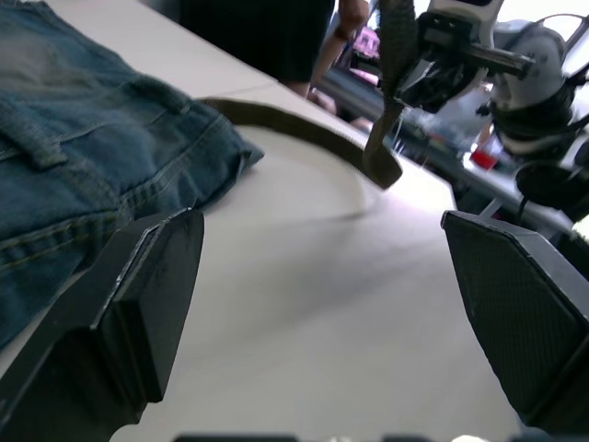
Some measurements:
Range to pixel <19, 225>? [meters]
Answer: 0.150 meters.
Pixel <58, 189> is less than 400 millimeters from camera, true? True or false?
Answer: True.
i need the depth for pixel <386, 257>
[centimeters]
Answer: 33.0 centimeters.
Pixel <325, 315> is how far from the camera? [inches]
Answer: 9.3 inches.
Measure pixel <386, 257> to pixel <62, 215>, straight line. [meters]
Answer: 0.255 meters.
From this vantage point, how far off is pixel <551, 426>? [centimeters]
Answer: 6.3 centimeters.
